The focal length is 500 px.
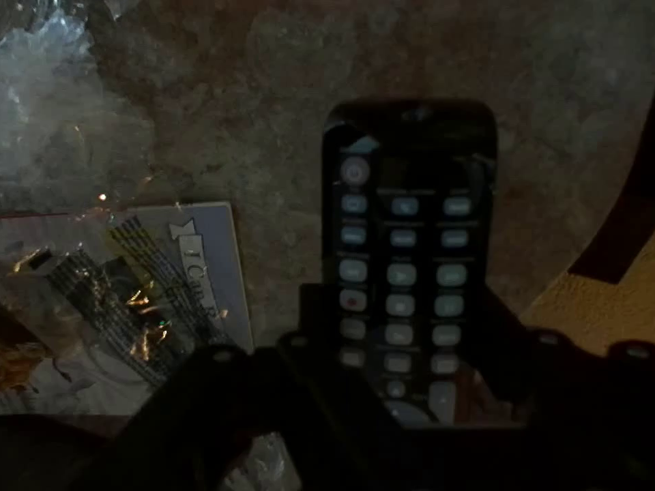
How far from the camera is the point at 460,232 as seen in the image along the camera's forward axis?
139 millimetres

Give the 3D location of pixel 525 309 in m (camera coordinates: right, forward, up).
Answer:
(0.109, 0.282, -0.035)

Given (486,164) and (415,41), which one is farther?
(415,41)

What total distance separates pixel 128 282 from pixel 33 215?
0.230ft

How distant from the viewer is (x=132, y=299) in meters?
0.280

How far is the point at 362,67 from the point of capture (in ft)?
0.807

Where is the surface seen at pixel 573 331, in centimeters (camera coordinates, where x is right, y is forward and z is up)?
(43.0, 89.9, -15.2)

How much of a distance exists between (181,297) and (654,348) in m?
0.238

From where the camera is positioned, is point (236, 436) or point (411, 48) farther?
point (411, 48)

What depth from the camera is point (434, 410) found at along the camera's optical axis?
155mm

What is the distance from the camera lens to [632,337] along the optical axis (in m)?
0.891

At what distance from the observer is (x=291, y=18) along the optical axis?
0.241 meters

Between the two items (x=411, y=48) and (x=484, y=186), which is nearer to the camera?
(x=484, y=186)

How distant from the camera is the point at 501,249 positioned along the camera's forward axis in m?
0.271

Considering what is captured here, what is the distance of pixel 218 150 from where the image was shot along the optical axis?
0.270 meters

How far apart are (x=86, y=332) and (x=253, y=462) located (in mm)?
149

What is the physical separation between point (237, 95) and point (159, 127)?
48 millimetres

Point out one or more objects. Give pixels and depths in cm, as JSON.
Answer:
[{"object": "remote", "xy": [405, 253], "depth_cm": 14.2}, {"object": "book", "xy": [71, 307], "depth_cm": 25.5}]
